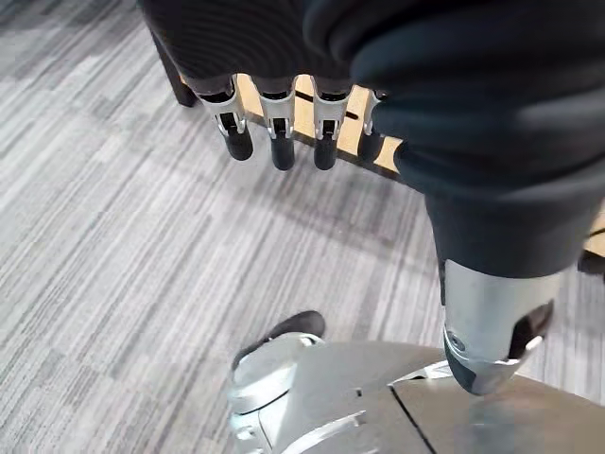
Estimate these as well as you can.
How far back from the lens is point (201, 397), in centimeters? Roughly 52.1 centimeters.
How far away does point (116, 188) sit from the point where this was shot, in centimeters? Roughly 63.7 centimeters.
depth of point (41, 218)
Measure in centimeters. Roughly 59.2 centimeters.
